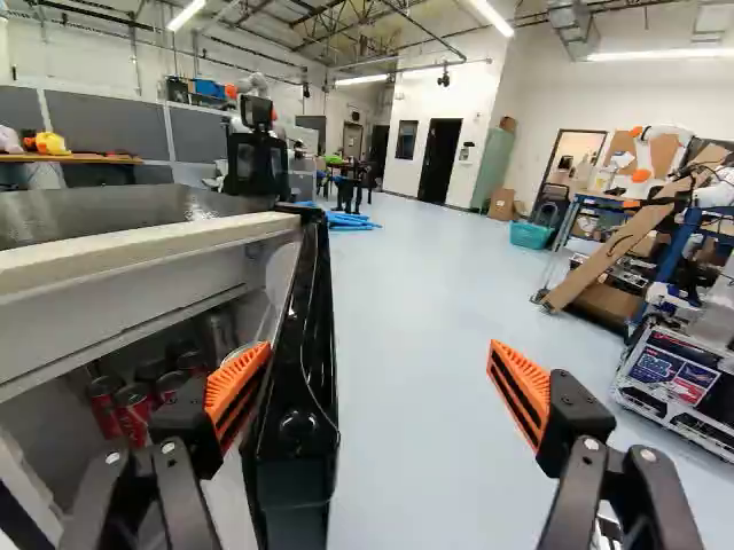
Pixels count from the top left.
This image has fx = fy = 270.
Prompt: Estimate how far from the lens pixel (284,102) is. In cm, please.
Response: 706.2

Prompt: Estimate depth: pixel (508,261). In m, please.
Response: 3.249

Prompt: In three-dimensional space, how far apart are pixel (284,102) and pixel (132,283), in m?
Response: 8.498

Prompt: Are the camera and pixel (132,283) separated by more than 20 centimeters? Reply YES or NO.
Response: YES

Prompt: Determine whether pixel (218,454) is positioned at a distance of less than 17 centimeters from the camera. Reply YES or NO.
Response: YES

